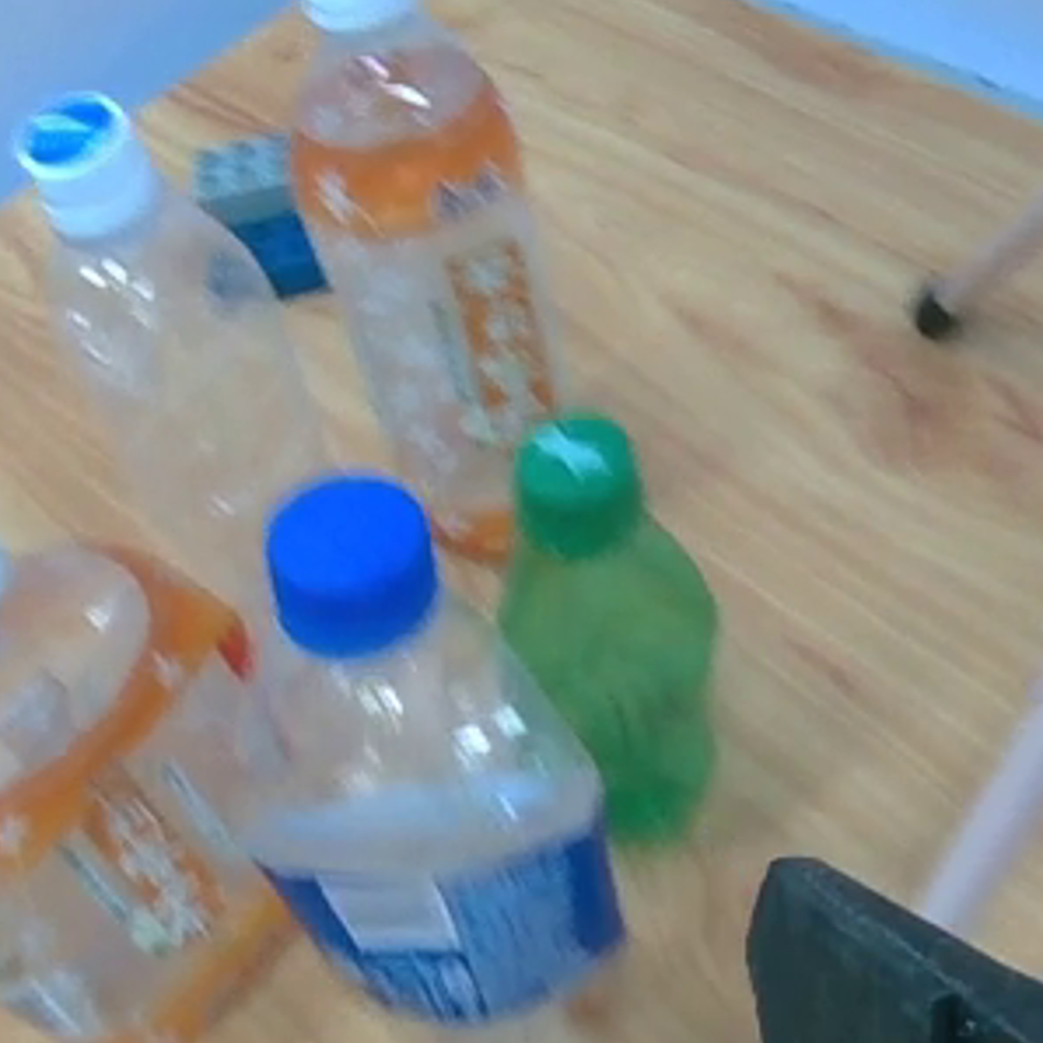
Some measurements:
From the viewpoint of someone looking back toward the camera, is the blue cap at (x=348, y=544) on their left or right?
right
Would pushing the green bottle at (x=607, y=610) to the left, as seen from the camera, move it toward the blue cap at (x=348, y=544)?
yes
